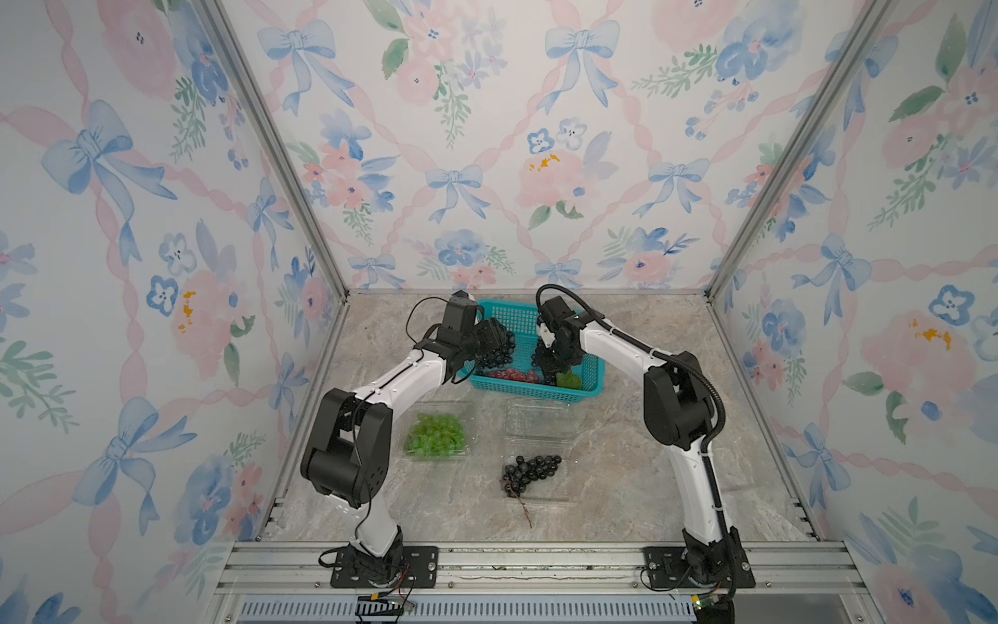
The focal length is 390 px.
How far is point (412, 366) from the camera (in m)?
0.61
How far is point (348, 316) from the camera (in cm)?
118.2
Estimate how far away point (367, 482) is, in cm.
46.8
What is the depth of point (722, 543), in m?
0.65
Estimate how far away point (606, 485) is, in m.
0.86
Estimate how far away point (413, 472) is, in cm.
87.8
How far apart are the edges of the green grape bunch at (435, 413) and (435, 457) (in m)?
0.10
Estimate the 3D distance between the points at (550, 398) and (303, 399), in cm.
66.1
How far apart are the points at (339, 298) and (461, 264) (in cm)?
41.8
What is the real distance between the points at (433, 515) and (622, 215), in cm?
88.4
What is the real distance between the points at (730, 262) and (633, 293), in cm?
28.4
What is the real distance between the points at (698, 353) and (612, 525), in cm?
54.7
